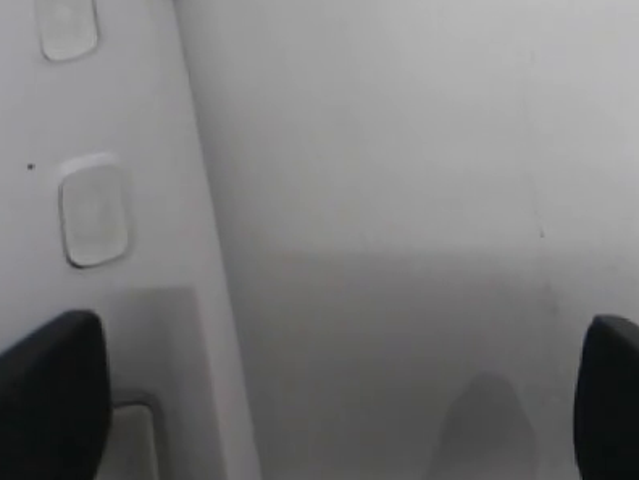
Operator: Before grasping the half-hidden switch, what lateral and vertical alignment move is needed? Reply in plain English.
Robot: Pointing the fingers straight at the half-hidden switch calls for a shift of 1.2 inches to the left and 0.3 inches down.
